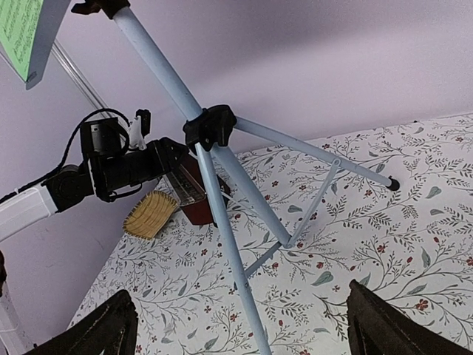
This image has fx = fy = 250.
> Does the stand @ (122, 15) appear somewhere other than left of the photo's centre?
No.
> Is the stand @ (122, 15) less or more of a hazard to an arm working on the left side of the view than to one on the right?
More.
